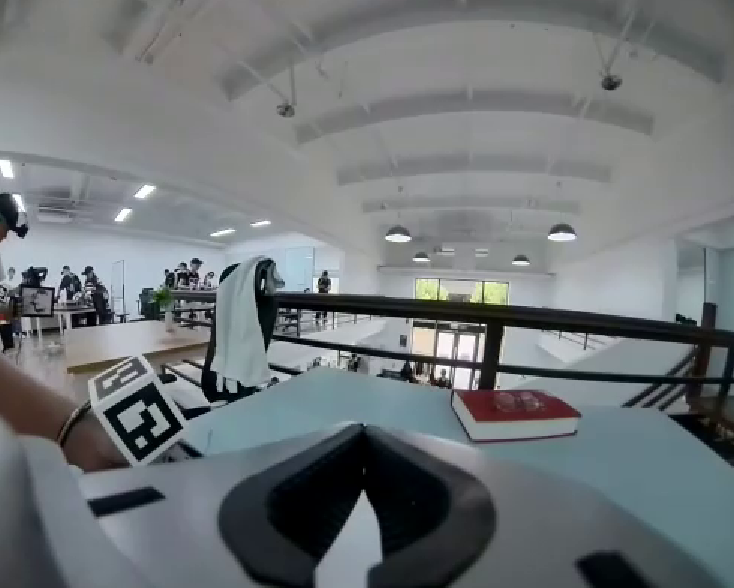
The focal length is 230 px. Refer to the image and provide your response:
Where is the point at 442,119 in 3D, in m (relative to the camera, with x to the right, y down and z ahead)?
(1.105, -2.649, 2.900)

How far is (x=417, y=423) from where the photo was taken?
1.451 ft

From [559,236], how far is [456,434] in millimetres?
4496

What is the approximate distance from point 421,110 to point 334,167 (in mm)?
2156

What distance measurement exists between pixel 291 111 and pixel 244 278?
7.081 feet

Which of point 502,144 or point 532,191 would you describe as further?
point 532,191

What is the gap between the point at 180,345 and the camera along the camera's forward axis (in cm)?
90.8

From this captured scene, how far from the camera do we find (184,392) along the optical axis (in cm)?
162.5

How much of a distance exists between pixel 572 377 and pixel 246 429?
103.0 cm

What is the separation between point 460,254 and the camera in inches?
231.43

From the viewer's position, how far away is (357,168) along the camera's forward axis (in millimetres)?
4329

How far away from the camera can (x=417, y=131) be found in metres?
3.236

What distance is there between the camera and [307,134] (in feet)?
11.094

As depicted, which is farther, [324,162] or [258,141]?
[324,162]

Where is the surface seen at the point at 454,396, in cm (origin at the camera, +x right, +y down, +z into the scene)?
(22.1, 25.5, 50.8)

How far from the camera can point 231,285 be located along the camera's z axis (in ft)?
2.653

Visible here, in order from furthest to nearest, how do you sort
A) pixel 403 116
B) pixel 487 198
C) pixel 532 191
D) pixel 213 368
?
pixel 487 198
pixel 532 191
pixel 403 116
pixel 213 368

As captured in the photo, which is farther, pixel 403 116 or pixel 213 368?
pixel 403 116

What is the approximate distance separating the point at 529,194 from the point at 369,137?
3.590 metres

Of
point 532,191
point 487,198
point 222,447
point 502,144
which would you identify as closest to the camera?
point 222,447

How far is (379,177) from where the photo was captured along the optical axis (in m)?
4.333

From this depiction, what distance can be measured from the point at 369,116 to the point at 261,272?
333.9cm

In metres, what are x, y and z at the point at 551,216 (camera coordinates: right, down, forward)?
(4.472, -1.988, 4.503)
